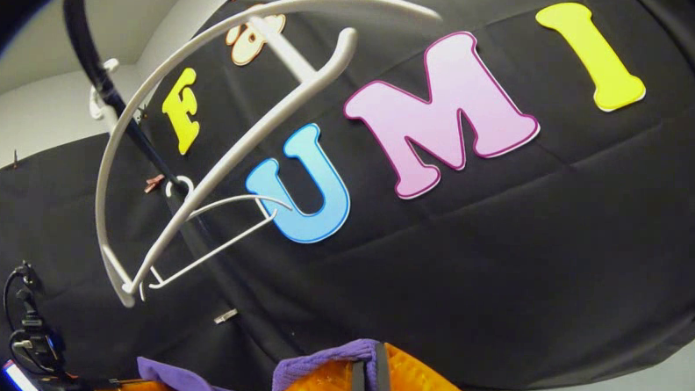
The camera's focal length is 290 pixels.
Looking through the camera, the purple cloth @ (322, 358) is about 113 millimetres away.
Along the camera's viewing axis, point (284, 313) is 910 millimetres out.
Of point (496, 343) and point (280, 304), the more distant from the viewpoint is point (280, 304).
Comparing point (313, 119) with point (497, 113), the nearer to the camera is point (497, 113).
